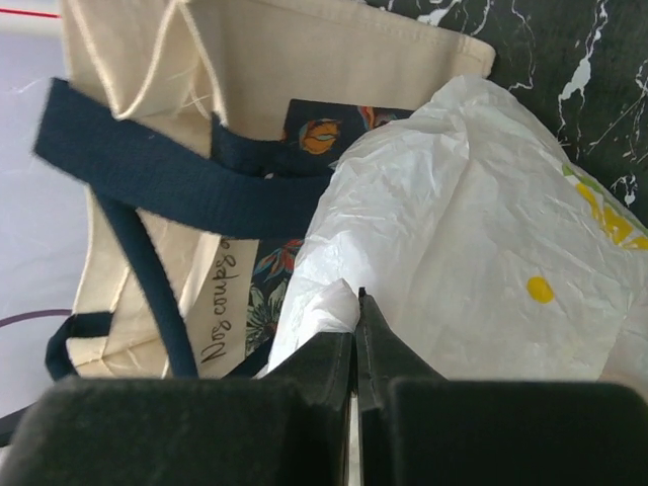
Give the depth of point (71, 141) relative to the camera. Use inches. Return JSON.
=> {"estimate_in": 8.2}
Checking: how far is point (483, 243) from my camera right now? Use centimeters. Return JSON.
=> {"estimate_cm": 17.5}
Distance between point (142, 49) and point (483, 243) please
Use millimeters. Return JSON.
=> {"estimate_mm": 177}
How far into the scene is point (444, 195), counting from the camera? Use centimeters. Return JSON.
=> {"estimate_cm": 17.1}
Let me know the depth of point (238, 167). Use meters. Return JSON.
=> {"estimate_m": 0.196}
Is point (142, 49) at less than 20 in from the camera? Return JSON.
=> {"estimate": true}
